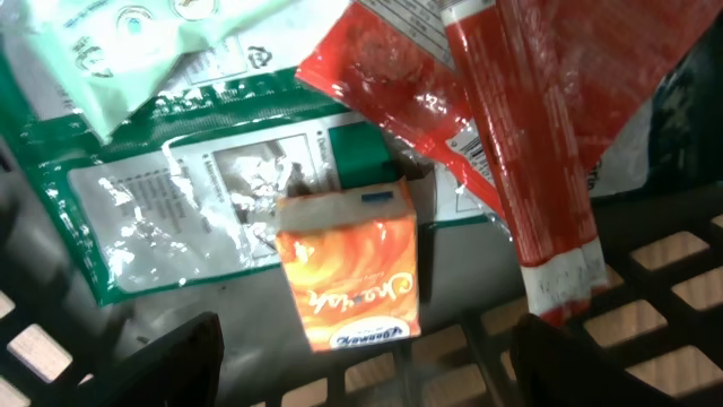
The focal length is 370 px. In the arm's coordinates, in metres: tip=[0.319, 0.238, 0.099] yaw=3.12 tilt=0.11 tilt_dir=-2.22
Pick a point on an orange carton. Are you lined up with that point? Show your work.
Orange carton: at (347, 235)
Where the gripper would land: (354, 258)
Gap right in the image: about -0.002 m
Gap up in the image: about 0.010 m
Image right, in the arm's axes = (cos(yaw), sin(yaw)) = (cos(3.12), sin(3.12)) = (-1.000, 0.022)
Image up, in the arm's axes = (-sin(yaw), cos(yaw)) = (-0.022, -1.000)
Move = gap right * image right + gap up * image up = -0.002 * (-1.000, 0.022) + 0.010 * (-0.022, -1.000) = (0.002, -0.010) m
New position = tip + move = (0.319, 0.238) + (0.002, -0.010) = (0.321, 0.228) m
Length of the move = sqrt(0.002^2 + (-0.010)^2) = 0.010 m
Lined up (within 0.02 m)? 0.010 < 0.02, so yes
